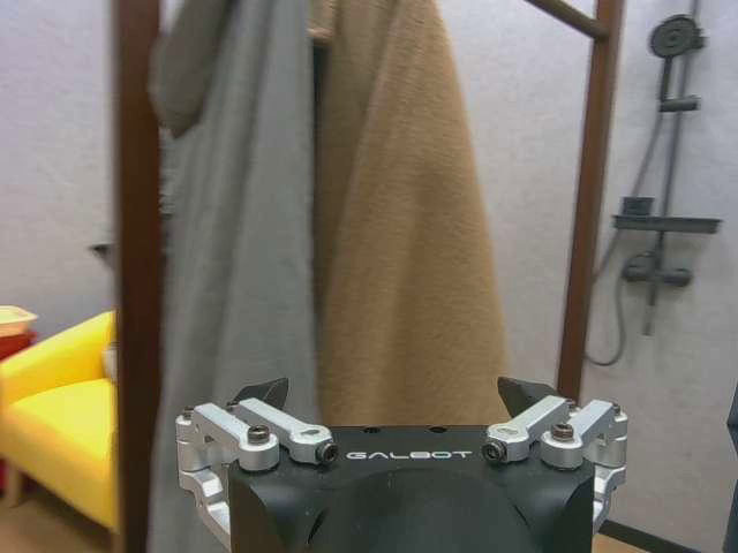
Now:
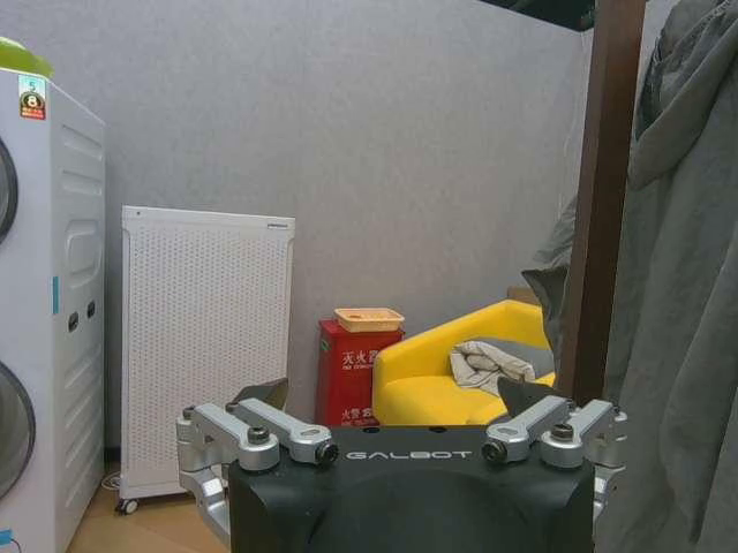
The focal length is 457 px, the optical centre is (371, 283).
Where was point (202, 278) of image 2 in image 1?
out of view
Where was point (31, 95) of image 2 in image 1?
out of view
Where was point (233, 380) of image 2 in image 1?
out of view
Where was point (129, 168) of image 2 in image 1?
out of view
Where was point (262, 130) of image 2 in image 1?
out of view
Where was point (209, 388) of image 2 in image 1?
out of view
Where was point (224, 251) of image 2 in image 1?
out of view
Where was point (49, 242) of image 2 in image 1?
out of view
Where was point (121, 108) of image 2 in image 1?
out of view
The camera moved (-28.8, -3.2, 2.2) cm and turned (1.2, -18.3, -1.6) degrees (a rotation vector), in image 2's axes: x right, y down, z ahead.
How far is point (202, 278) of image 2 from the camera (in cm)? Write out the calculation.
Same point in image 1: out of view, so can't triangulate
Depth ≈ 145.4 cm
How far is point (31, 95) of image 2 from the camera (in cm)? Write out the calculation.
Same point in image 1: out of view, so can't triangulate
Depth ≈ 93.4 cm
